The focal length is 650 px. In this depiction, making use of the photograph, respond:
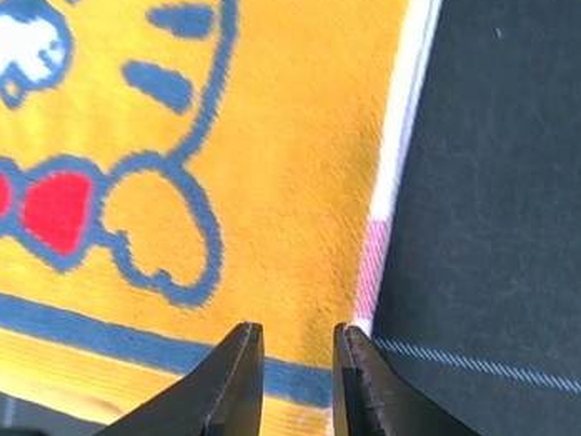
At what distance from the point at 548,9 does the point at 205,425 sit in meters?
0.153

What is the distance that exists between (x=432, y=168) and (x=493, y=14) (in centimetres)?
4.6

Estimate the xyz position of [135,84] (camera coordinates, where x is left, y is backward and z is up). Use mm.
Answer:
(48, -207, 41)

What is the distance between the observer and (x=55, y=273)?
0.706 feet

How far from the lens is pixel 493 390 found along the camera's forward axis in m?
0.182

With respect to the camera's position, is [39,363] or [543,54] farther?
[39,363]

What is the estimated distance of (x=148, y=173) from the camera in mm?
206

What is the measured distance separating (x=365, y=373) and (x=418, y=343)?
0.273 feet

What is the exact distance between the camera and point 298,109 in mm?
191

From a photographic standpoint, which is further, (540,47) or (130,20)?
(130,20)

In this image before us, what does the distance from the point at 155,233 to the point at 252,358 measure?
93 millimetres

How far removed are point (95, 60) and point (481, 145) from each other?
0.401ft

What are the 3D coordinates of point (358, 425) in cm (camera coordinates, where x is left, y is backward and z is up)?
(-1.0, -9.6, -3.1)

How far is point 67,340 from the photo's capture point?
8.40 inches

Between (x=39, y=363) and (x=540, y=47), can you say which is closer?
(x=540, y=47)

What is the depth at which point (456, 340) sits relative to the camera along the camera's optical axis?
18.5 centimetres

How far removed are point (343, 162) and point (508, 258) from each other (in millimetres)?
54

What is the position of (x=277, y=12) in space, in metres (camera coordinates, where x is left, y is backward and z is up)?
(0.004, -0.195, 0.060)

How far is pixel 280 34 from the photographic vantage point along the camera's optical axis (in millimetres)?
194

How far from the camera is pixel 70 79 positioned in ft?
0.702

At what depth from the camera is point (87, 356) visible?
21.2 cm
